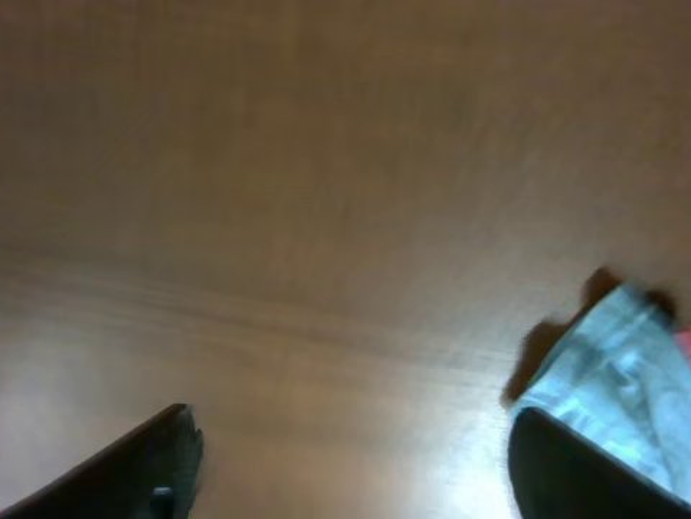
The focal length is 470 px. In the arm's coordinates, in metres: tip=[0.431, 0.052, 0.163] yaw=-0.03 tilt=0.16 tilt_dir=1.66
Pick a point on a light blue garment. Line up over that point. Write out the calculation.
Light blue garment: pixel (613, 384)
Spot straight below the gripper: (360, 238)
Gap right in the image ≈ 0.140 m
Gap up in the image ≈ -0.075 m
Image right, in the arm's axes = (cos(yaw), sin(yaw)) = (cos(-0.03), sin(-0.03)) = (1.000, -0.030)
Image up, in the arm's axes = (-sin(yaw), cos(yaw)) = (0.030, 1.000)
Move = gap right * image right + gap up * image up = 0.140 * (1.000, -0.030) + (-0.075) * (0.030, 1.000) = (0.138, -0.079) m
Goal = tip + move = (0.431, 0.052) + (0.138, -0.079) = (0.569, -0.027) m
Distance to move = sqrt(0.138^2 + (-0.079)^2) = 0.159 m
Already lined up (within 0.02 m)? 0.159 >= 0.02, so no
